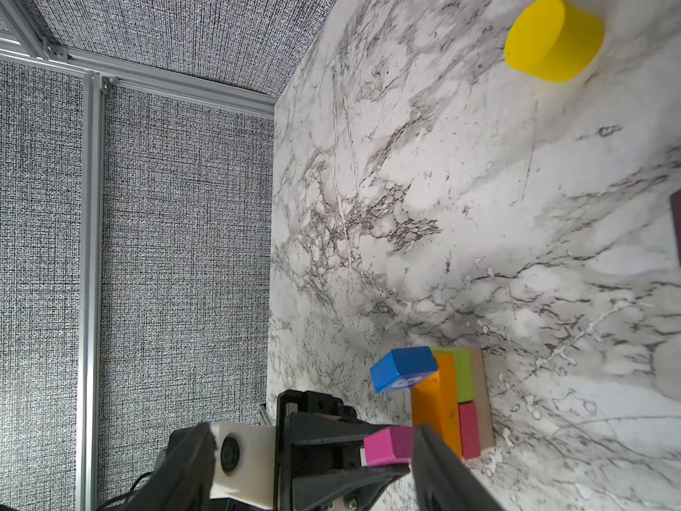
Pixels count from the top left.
[request] Which direction and how far sideways to align the fingertips with the tan brick at (479, 397)?
[reply] Right 11.0 centimetres.
[request] Is the tan brick at (479, 397) still farther away than 14 centimetres along the line the tool tip is pointing? Return a boolean.
[reply] False
[request] Robot self-check: advance 4 centimetres in gripper direction; still short of the pink block at (470, 430)? Return a boolean.
[reply] True
